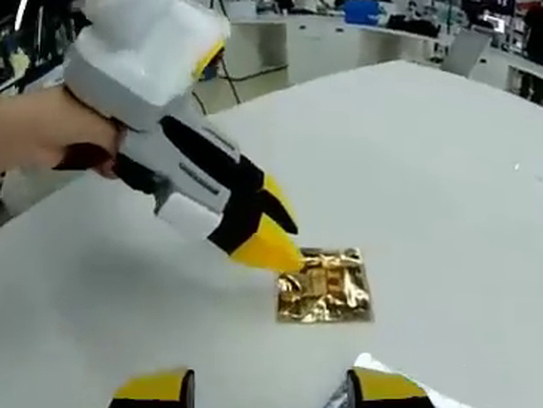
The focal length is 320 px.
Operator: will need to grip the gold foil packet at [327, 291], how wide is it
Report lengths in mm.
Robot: Approximately 62 millimeters.
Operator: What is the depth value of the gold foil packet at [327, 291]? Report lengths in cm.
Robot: Approximately 21 centimeters.
